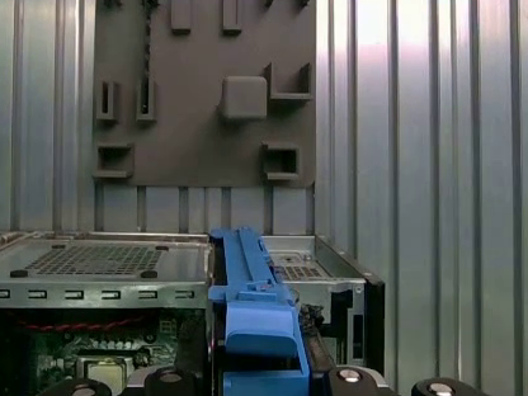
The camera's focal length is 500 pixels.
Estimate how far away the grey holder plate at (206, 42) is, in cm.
45.4
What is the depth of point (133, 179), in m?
0.461
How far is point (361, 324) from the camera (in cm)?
30.5
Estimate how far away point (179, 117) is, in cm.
46.4
